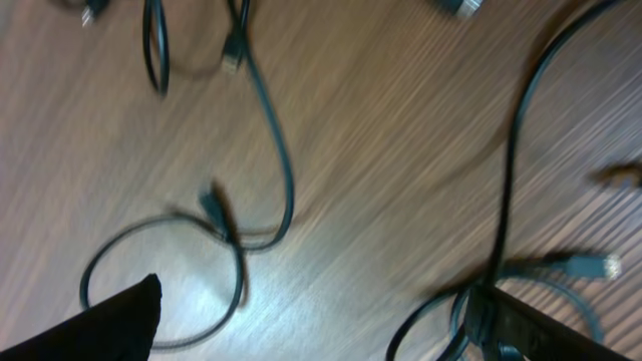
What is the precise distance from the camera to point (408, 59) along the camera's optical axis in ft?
0.713

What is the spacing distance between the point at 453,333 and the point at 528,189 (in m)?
0.110

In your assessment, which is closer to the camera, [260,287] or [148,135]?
[260,287]

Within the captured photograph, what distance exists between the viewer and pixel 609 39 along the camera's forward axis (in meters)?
0.183

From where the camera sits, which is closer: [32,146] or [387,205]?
[387,205]

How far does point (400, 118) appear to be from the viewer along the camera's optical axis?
22.2 centimetres

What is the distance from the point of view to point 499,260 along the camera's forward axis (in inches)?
8.32

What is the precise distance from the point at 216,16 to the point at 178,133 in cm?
10.2

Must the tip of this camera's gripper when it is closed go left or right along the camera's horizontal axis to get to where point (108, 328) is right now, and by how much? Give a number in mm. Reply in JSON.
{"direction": "left", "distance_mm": 46}

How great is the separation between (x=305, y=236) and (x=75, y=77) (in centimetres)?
27.5

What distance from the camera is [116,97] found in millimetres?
299

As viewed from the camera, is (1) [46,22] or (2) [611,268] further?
(1) [46,22]

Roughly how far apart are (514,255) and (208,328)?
0.253 metres

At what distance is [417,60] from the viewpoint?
0.707 ft

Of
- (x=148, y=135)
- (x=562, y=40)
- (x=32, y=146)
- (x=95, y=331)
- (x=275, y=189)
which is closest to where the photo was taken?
(x=95, y=331)

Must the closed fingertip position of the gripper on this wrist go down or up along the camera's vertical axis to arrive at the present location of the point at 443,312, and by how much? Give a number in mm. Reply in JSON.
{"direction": "down", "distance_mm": 57}

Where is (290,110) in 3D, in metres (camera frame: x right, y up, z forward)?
(-0.021, 0.052, 0.246)

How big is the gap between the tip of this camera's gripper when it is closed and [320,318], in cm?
17.6

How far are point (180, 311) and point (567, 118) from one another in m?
0.335

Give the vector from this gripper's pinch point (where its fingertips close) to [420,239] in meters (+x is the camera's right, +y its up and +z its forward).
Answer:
(0.072, -0.006, 0.131)

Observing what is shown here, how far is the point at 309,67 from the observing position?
0.239 m

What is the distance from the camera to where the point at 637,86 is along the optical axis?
18.1cm

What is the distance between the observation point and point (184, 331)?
0.298m

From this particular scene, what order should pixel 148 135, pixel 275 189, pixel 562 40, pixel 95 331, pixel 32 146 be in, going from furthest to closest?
pixel 32 146, pixel 148 135, pixel 275 189, pixel 562 40, pixel 95 331

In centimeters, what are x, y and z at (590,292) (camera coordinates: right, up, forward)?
(16.7, -6.9, 19.7)

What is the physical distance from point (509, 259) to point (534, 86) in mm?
109

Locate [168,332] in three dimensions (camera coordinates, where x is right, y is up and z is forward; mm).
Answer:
(-141, -144, 304)
